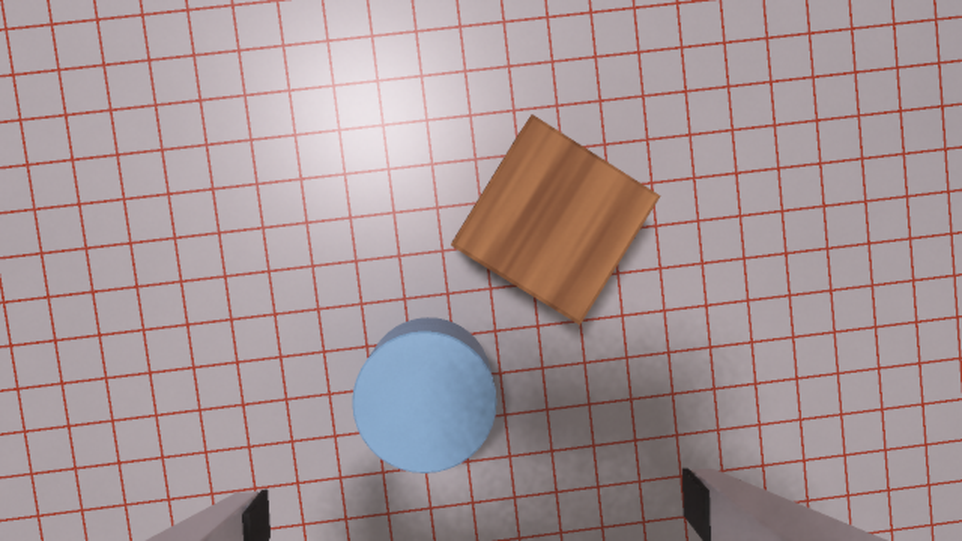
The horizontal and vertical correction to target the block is 27 millimeters to the right and 67 millimeters up.
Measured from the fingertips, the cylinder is 90 millimeters away.
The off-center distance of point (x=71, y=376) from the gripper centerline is 162 millimeters to the left.
